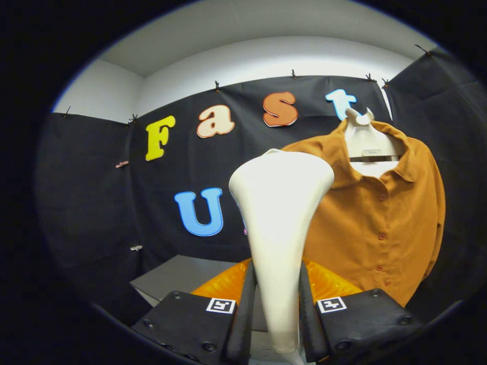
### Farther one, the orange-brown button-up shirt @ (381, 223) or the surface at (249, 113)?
surface at (249, 113)

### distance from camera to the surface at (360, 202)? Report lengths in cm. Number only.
26.4

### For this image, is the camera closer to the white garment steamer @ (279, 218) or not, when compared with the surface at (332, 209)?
Yes.

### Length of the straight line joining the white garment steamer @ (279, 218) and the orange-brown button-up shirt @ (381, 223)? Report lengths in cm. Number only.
28.8

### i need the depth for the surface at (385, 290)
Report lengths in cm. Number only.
20.2

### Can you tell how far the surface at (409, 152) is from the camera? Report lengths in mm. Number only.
209

